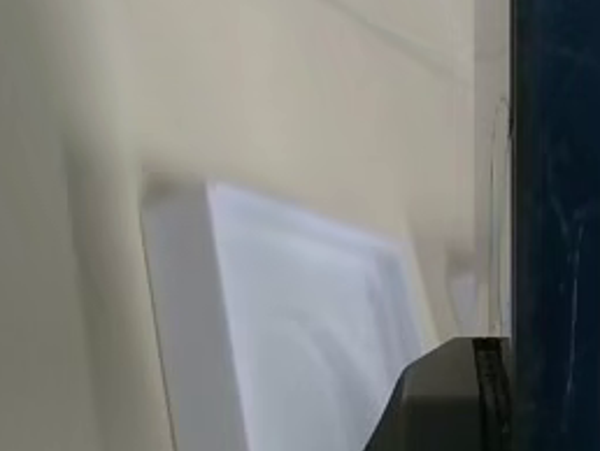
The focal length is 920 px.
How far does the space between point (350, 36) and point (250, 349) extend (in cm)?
15.6

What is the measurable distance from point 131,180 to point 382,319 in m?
0.104

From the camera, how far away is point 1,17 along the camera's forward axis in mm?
206

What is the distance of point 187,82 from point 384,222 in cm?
9.6

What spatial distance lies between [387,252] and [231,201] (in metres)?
0.085

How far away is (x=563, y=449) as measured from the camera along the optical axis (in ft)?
0.196

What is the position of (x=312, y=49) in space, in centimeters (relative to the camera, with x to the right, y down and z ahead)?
(0.5, -5.8, 31.9)

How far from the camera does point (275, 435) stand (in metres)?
0.227

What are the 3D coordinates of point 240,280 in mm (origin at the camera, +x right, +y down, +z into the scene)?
(-14, 14, 237)

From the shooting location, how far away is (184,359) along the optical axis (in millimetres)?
210

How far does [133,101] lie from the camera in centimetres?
23.1

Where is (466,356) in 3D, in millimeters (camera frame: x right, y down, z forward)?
(15, 12, 84)

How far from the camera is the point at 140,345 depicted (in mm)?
206

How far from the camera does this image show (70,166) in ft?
0.681

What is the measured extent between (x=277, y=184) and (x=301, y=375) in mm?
56

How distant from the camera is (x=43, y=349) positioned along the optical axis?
0.185 meters

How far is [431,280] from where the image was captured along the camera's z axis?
33.6 cm
